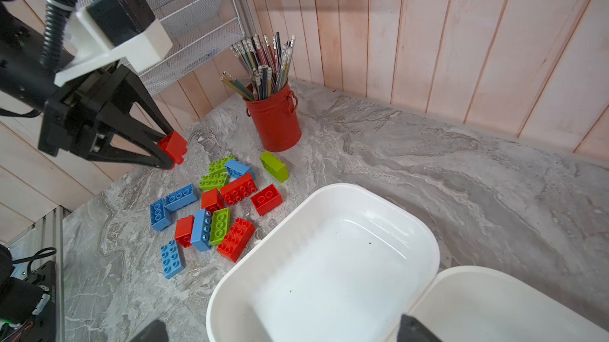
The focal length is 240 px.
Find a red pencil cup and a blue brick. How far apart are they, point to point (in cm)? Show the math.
Red pencil cup: pixel (273, 115), depth ~ 44.9 cm
Blue brick: pixel (184, 197), depth ~ 48.1 cm
Difference across the image ~ 23.3 cm
Depth difference = 48.1 - 44.9 = 3.2 cm
Total distance = sqrt(difference across the image**2 + depth difference**2) = sqrt(23.3**2 + 3.2**2) = 23.5 cm
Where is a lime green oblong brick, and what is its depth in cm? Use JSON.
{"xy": [221, 214], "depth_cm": 43.1}
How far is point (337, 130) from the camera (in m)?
0.494
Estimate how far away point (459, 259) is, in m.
0.283
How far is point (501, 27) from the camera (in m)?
0.325
